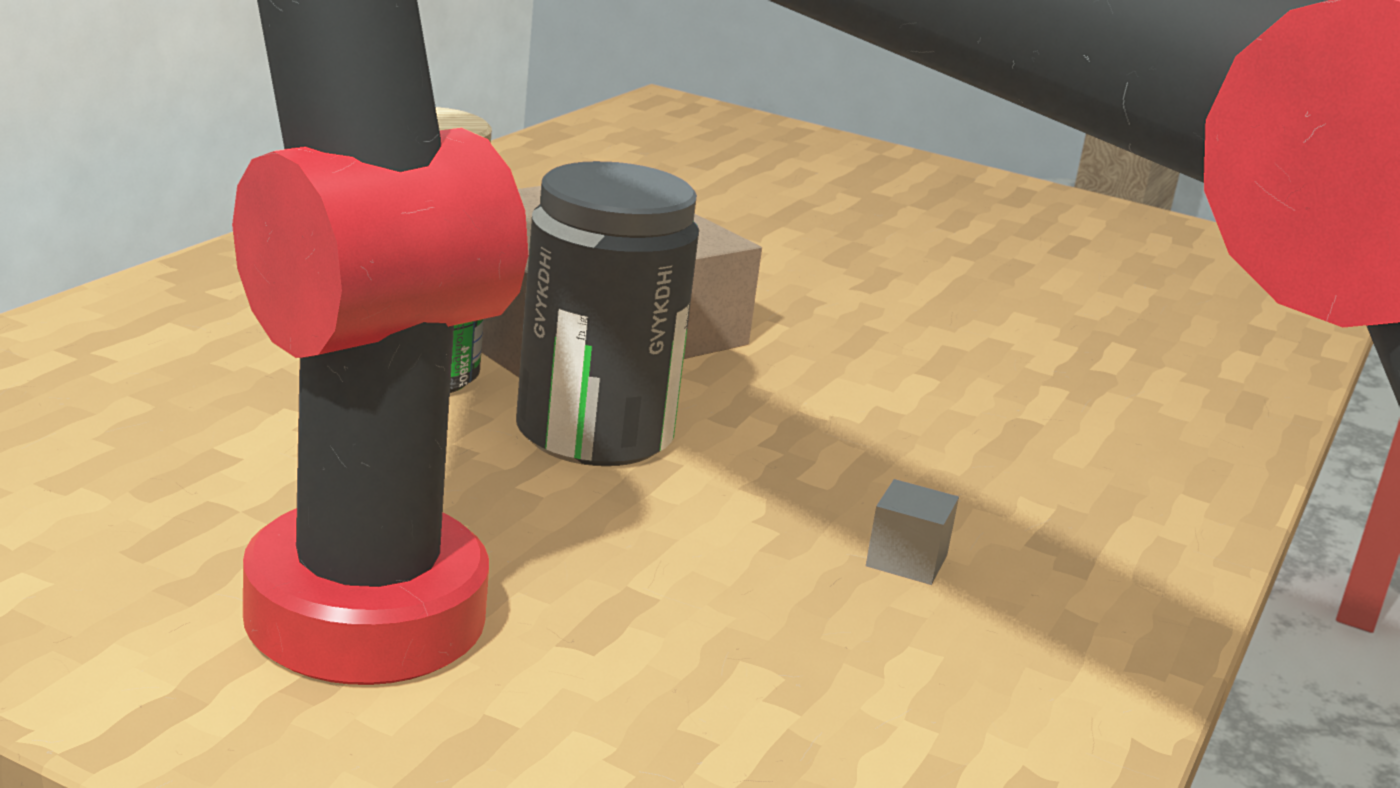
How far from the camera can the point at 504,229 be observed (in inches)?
25.08

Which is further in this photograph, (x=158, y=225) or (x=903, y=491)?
(x=158, y=225)

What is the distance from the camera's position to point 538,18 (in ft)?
12.225

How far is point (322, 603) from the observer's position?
0.660 metres

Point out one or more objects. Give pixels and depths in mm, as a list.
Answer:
- jar (606,312): 828 mm

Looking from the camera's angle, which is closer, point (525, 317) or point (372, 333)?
point (372, 333)

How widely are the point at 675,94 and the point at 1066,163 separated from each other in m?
2.954

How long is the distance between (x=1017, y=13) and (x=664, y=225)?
0.395 meters

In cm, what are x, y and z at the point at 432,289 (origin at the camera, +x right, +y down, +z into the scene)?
(-9.8, -3.8, 62.3)

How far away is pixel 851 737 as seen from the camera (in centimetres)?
68.0

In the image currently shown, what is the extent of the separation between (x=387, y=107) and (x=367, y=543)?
0.172 meters

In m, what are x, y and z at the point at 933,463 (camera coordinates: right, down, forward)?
(0.126, 0.038, 0.918)

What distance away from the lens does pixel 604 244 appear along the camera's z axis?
815 millimetres

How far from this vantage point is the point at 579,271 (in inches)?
32.35

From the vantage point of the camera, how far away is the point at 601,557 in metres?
0.786

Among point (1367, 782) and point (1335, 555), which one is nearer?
point (1367, 782)

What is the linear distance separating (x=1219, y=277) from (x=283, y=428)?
729 millimetres

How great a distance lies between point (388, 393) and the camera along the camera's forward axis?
64.0cm
